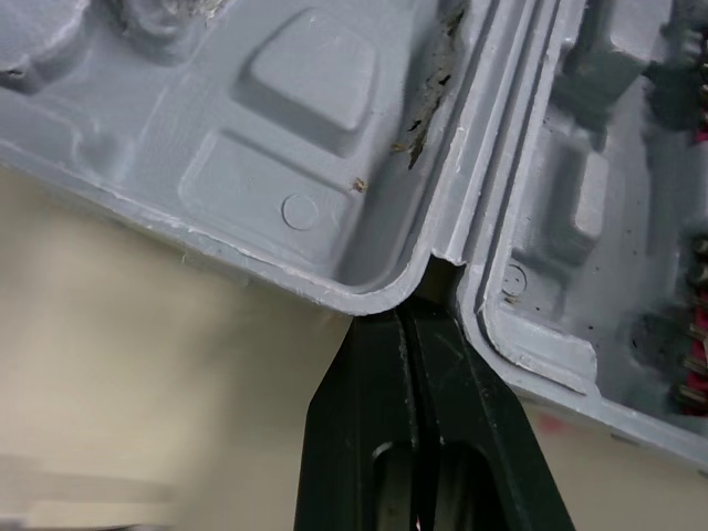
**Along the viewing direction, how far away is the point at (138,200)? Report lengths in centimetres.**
I'd estimate 6.4 centimetres.

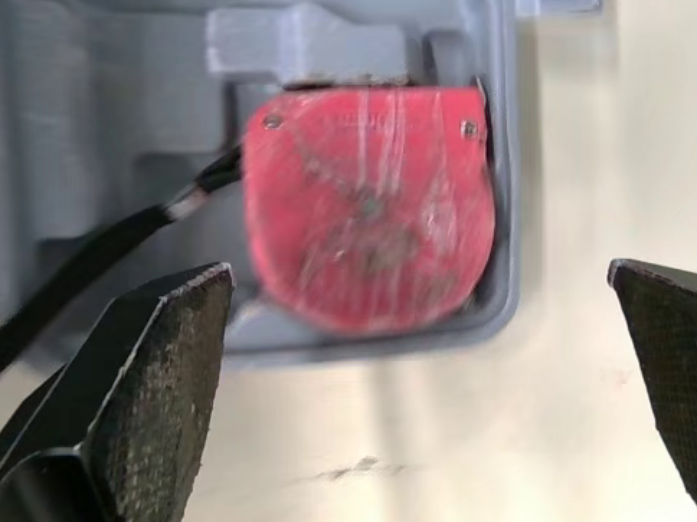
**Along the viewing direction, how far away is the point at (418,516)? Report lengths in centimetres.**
I'd estimate 15.8 centimetres.

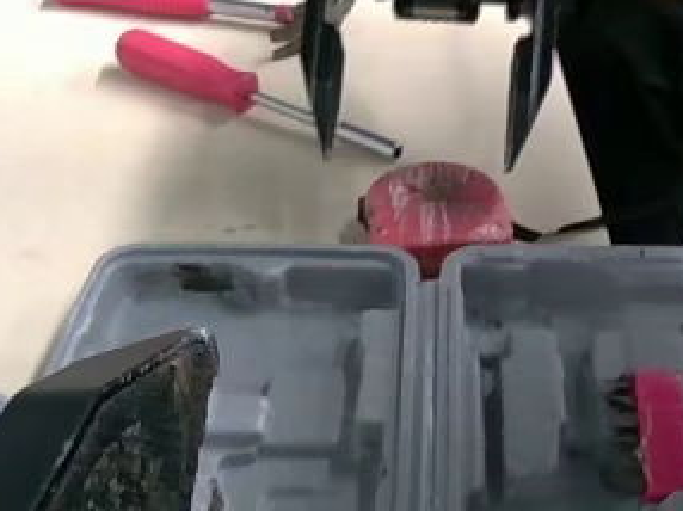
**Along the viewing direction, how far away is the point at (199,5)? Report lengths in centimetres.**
I'd estimate 53.2 centimetres.

